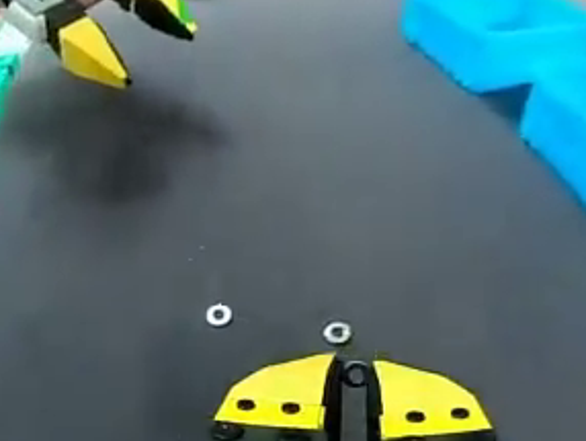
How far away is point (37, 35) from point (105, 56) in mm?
52

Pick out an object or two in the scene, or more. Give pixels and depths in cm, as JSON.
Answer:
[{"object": "counter", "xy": [296, 163], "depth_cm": 24.1}]

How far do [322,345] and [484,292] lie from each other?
7.8cm

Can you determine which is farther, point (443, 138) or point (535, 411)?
point (443, 138)

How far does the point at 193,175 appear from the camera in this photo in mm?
235

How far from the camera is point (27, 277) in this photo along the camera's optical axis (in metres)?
0.19

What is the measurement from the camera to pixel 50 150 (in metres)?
0.25

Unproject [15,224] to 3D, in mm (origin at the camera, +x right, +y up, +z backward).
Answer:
(-156, -9, -208)

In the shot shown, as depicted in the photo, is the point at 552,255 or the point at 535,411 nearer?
the point at 535,411

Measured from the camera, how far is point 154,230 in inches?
8.23

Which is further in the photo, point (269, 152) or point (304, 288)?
point (269, 152)

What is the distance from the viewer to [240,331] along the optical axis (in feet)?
0.57

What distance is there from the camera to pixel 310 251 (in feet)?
0.66

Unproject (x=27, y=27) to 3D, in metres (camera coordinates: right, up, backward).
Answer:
(-0.159, 0.102, -0.199)

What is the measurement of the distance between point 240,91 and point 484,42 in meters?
0.17

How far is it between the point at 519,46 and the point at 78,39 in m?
0.29

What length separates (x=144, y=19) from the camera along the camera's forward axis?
9.52 inches

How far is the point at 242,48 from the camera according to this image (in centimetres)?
33.3
